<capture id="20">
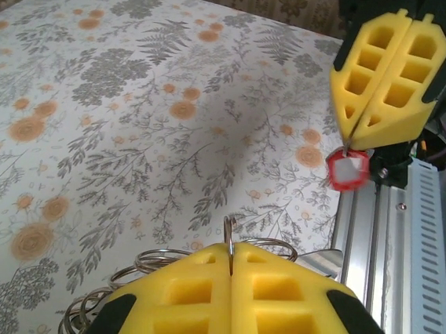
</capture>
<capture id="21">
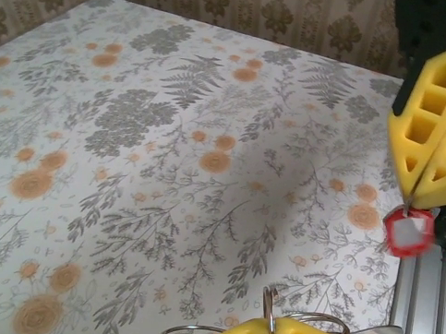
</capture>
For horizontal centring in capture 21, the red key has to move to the left.
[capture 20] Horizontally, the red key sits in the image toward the right.
